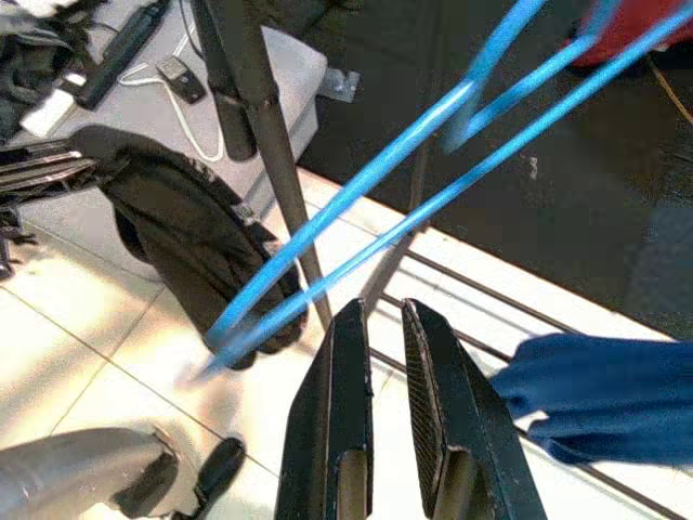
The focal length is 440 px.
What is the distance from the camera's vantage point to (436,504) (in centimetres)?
7.3

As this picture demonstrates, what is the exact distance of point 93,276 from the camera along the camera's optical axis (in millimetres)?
1074

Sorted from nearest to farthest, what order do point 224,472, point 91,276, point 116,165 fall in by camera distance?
point 116,165 → point 224,472 → point 91,276

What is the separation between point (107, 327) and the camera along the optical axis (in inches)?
39.47

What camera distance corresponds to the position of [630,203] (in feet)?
3.33

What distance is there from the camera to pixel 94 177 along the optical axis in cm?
28.3

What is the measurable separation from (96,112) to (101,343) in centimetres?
51.1

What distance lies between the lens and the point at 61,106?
0.77 meters

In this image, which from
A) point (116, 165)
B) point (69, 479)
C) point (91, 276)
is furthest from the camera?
point (91, 276)

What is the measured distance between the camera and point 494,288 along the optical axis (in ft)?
3.15

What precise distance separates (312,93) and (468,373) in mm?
785

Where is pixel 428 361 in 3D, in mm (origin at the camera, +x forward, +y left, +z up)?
(84, -16, -21)

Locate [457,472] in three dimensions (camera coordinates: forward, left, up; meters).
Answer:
(0.068, -0.017, -0.035)

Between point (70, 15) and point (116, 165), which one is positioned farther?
point (70, 15)

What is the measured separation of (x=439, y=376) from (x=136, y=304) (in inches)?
42.33

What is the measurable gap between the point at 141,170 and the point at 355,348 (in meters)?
0.27

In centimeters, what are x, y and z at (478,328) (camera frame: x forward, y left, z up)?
(92.5, -27.9, -16.1)

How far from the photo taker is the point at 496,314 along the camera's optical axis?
938mm

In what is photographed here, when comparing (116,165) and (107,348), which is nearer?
(116,165)

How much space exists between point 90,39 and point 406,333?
100.9 centimetres

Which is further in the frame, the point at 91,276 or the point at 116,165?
the point at 91,276

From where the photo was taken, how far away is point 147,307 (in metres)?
1.02

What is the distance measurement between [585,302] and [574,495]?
0.38 metres
